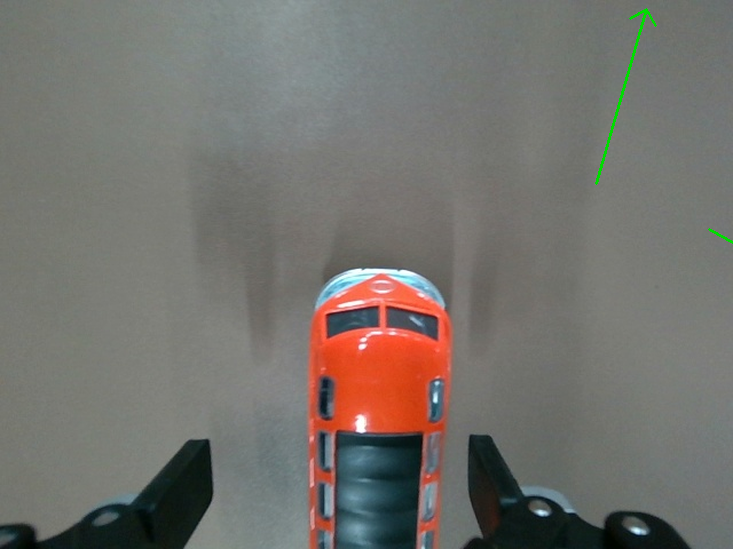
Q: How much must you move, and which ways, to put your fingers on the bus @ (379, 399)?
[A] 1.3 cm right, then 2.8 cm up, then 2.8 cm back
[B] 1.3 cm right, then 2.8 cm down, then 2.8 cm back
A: A
